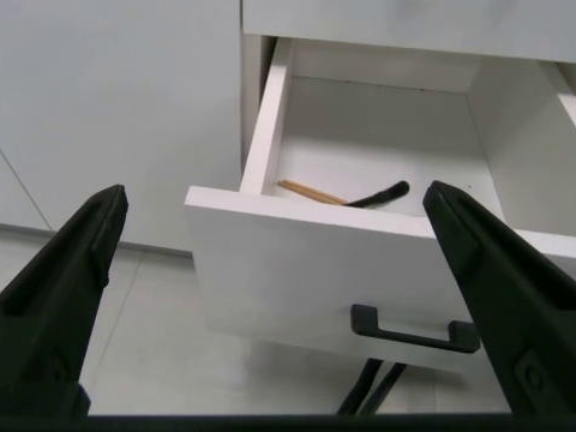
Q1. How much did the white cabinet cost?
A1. Can't tell from the photo.

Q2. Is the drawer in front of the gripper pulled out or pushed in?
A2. The drawer is pulled out, so you can see inside it.

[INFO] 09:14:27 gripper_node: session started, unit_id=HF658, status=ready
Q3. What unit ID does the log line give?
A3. HF658

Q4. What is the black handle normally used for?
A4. Pulling the drawer open or pushing it shut.

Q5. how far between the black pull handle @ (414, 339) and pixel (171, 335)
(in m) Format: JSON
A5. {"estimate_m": 0.505}

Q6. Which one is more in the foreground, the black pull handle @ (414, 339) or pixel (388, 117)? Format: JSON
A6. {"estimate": "black pull handle @ (414, 339)"}

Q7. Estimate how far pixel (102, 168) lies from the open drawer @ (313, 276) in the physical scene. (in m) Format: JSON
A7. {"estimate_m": 0.416}

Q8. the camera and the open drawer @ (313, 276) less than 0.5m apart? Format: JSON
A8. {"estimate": true}

